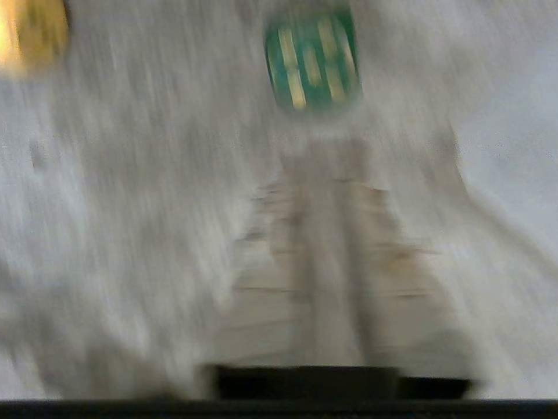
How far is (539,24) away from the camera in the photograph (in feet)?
0.721

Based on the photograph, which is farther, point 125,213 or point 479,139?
point 125,213

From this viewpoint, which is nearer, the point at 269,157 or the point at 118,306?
the point at 269,157

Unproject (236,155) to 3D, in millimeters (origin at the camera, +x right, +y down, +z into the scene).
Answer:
(-33, -42, 299)

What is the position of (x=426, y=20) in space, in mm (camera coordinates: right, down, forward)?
(91, -117, 230)

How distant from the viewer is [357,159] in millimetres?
281

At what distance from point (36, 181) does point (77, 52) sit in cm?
13.5

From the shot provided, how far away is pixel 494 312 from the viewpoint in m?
0.327

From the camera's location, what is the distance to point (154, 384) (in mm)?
478

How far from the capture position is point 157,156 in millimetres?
313

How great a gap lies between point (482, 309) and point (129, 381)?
423 millimetres

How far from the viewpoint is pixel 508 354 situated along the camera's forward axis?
0.347 metres

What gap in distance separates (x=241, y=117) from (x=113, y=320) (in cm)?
28.9

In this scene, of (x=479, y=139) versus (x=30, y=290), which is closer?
(x=479, y=139)

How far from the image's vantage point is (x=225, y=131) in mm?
291

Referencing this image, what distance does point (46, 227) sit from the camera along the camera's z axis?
37.7 cm

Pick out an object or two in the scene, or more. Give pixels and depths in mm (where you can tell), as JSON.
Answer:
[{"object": "yellow die", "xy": [2, 34], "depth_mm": 230}, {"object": "green die", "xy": [312, 61]}]

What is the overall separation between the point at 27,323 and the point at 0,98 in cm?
28.5
